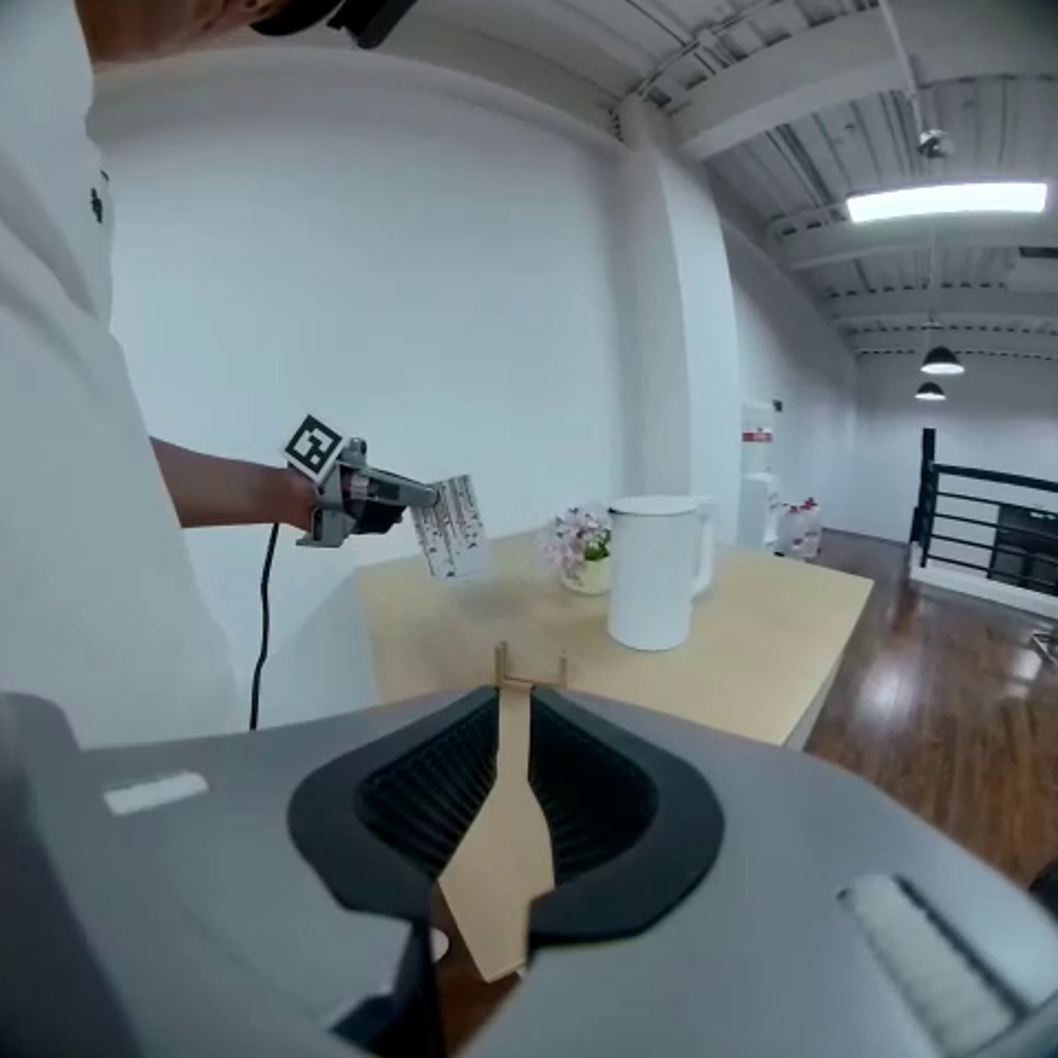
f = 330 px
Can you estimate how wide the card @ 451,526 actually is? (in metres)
0.088 m
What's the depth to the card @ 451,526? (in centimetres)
42.8 cm
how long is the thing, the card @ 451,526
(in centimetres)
13.4 cm
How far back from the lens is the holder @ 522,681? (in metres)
0.436 m
